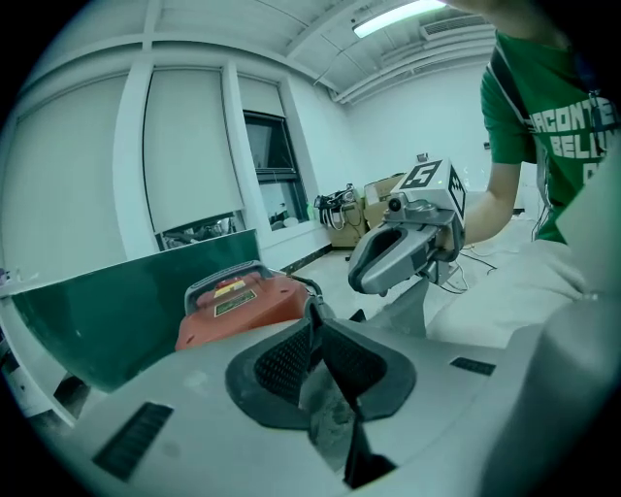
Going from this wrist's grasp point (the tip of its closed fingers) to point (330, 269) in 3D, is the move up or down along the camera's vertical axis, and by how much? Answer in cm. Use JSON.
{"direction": "down", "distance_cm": 14.9}

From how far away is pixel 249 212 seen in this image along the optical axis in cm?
124.8

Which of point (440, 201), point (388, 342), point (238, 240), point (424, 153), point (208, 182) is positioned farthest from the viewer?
point (424, 153)

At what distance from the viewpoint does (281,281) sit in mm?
212

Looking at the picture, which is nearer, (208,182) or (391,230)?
(391,230)

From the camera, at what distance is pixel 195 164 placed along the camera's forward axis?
3.069ft

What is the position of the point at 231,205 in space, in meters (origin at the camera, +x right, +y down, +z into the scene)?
(-0.732, -0.368, 1.178)

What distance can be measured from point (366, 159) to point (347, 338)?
296.9 cm

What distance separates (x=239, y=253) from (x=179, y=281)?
24.9cm

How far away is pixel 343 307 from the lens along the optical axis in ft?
2.478

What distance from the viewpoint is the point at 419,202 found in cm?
16.0

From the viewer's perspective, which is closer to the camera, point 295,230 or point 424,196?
point 424,196

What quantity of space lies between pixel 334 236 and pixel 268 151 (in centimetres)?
128.1

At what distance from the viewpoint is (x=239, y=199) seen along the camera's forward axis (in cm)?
122.6

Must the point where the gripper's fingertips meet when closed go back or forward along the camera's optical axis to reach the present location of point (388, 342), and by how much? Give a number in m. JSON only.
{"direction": "back", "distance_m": 0.044}

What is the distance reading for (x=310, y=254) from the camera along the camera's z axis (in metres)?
1.607

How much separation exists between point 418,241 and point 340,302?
2.454ft

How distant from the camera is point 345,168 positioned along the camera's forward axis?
2.097 m

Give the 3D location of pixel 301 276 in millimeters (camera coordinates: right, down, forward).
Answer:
(-117, 268, 1316)

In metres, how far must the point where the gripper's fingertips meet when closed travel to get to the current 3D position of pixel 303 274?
1.257

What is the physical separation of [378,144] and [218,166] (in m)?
2.482

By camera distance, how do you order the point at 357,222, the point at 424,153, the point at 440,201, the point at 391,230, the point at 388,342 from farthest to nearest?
the point at 424,153 → the point at 357,222 → the point at 391,230 → the point at 440,201 → the point at 388,342

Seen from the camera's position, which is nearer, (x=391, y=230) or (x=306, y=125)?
(x=391, y=230)

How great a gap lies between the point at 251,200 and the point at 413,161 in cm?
246.3

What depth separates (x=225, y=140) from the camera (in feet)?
3.573

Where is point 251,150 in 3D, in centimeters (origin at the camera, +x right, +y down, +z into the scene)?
(-68.7, -105.9, 138.2)

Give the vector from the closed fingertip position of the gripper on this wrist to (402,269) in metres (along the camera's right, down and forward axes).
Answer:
(0.080, -0.031, 0.023)
